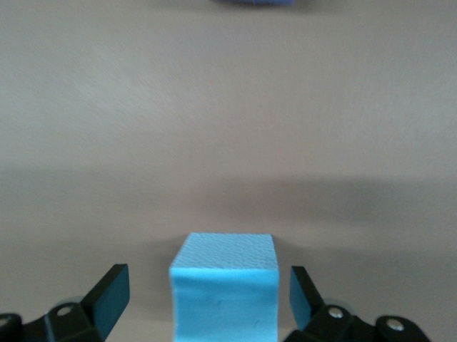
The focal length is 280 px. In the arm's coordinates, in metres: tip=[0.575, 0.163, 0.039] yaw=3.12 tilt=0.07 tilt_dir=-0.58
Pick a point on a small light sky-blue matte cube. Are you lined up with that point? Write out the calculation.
Small light sky-blue matte cube: at (224, 274)
Going straight down, the gripper lands at: (212, 272)
Error right in the picture ≈ 0.009 m
Error up in the picture ≈ 0.006 m
Picture right, in the arm's axes = (cos(yaw), sin(yaw)) = (cos(3.12), sin(3.12)) = (-1.000, 0.022)
Picture up, in the arm's axes = (-sin(yaw), cos(yaw)) = (-0.022, -1.000)
Move = error right · picture right + error up · picture up = 0.009 · (-1.000, 0.022) + 0.006 · (-0.022, -1.000) = (-0.009, -0.006) m
Goal = tip + move = (0.575, 0.163) + (-0.009, -0.006) = (0.566, 0.157) m
Distance to move = √((-0.009)² + (-0.006)²) = 0.011 m
Lined up (within 0.02 m)? 0.011 < 0.02, so yes
